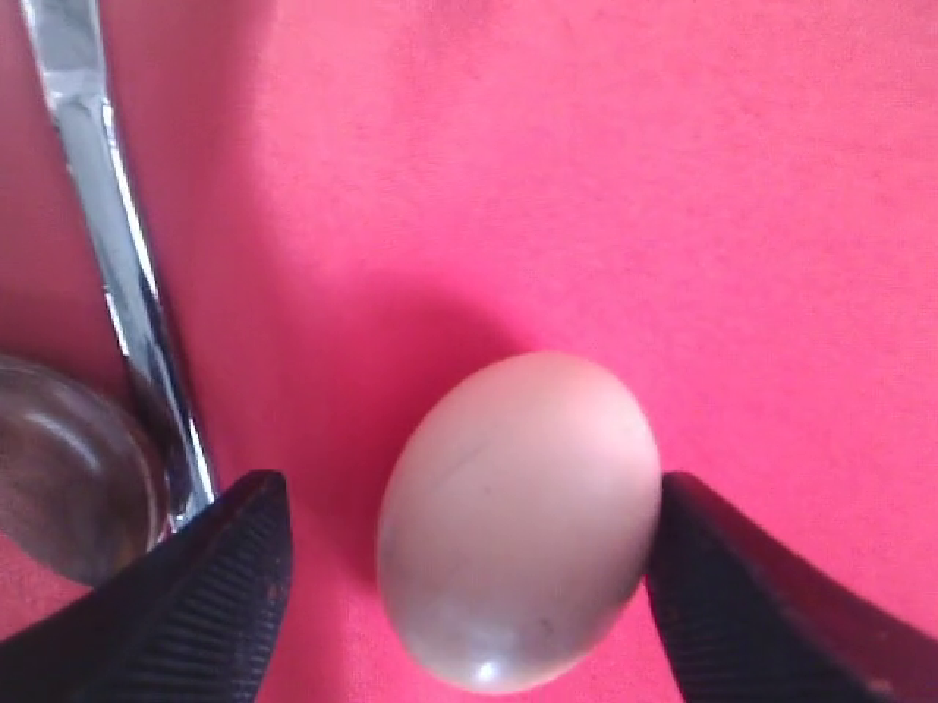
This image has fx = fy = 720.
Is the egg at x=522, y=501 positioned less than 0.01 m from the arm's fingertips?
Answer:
nope
